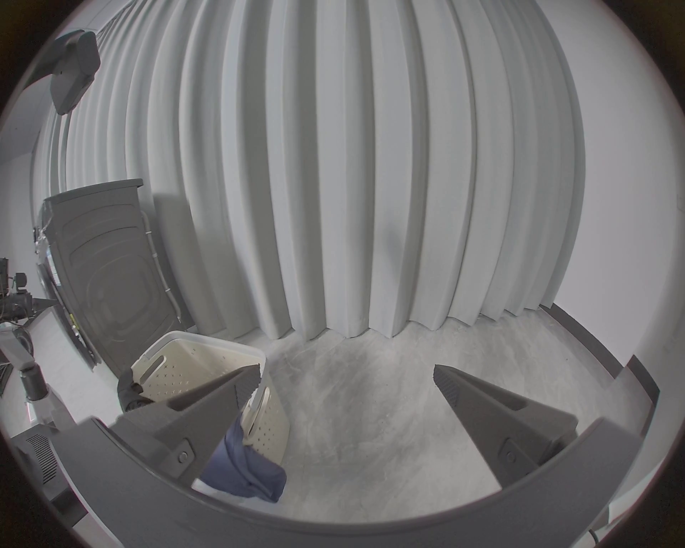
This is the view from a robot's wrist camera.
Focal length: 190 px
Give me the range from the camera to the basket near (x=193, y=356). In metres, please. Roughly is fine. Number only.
0.45

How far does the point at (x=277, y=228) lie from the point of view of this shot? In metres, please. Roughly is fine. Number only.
0.71

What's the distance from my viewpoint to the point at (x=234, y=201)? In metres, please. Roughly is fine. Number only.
0.63

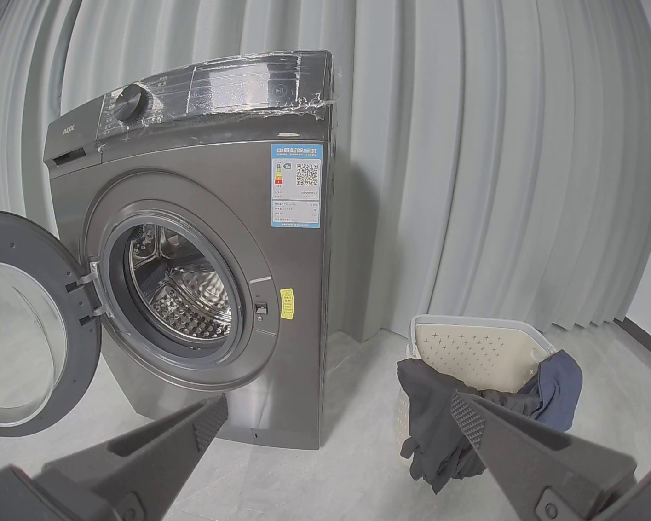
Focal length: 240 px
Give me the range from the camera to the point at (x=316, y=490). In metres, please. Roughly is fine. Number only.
0.43

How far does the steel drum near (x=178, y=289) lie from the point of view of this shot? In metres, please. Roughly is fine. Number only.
0.70

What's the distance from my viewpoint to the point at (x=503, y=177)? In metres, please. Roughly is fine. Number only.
0.81

